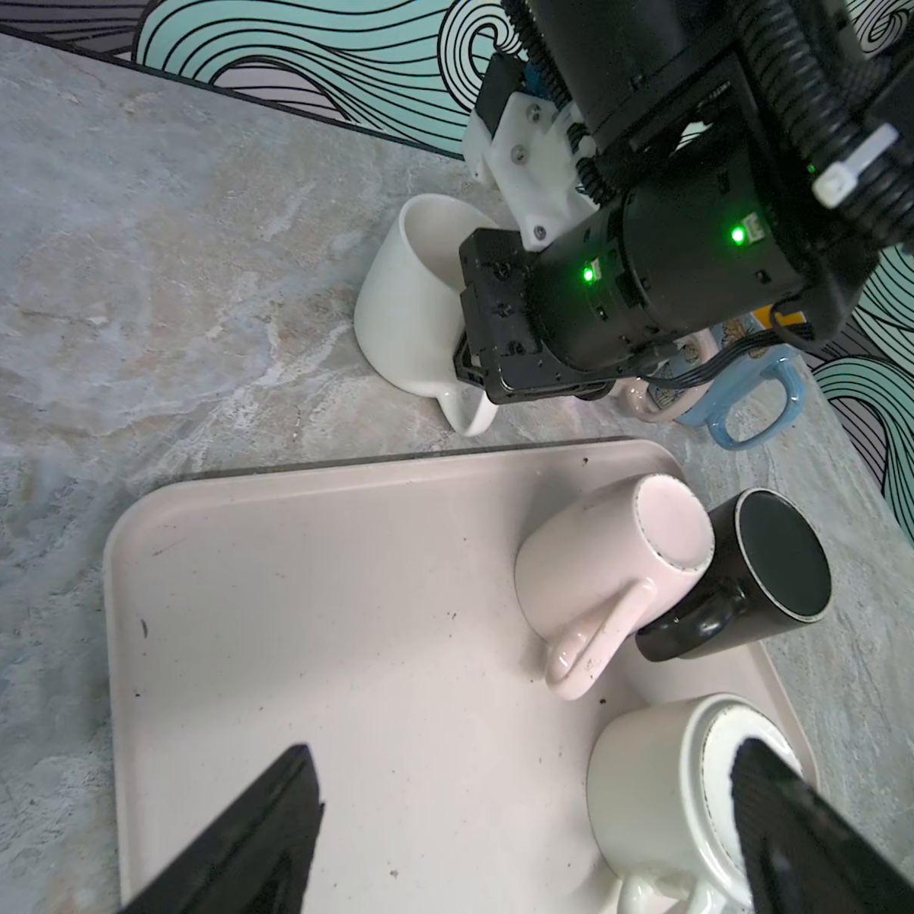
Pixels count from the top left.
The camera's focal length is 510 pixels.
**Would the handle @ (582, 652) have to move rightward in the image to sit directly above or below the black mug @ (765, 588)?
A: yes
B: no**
A

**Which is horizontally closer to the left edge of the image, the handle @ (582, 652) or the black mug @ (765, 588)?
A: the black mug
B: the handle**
B

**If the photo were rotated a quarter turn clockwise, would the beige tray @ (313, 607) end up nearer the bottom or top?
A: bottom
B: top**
B

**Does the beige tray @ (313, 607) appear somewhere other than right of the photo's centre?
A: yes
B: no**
A

